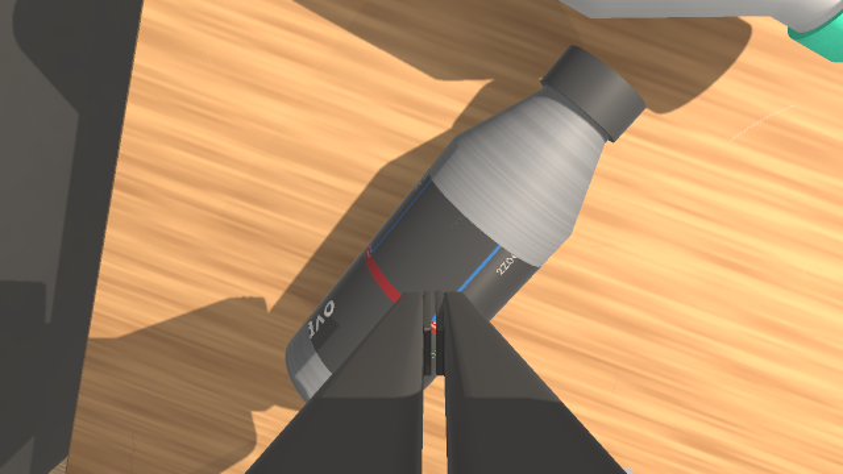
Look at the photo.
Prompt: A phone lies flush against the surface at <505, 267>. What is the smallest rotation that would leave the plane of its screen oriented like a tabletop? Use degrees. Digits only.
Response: 28

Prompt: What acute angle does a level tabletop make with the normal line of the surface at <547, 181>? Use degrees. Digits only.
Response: 65

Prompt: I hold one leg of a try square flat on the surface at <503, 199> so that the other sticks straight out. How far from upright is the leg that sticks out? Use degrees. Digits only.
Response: 7

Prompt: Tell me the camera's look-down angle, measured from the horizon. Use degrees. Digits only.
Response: 73

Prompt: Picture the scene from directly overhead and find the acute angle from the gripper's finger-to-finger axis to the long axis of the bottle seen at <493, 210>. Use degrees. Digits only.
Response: 51

